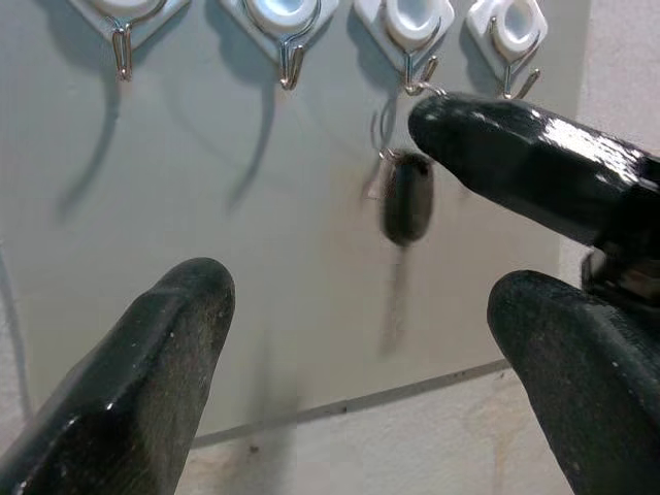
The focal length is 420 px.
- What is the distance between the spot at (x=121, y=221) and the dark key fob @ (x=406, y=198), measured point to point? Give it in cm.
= 11.6
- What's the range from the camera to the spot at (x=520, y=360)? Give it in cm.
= 9.0
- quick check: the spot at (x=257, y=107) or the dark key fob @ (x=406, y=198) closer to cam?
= dark key fob @ (x=406, y=198)
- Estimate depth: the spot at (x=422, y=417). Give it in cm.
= 26.3
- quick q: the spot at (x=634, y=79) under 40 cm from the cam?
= Yes
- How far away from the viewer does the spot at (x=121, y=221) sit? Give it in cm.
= 17.2
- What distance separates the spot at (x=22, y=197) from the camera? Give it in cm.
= 15.8
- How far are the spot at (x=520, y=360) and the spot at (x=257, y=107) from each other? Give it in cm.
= 14.6
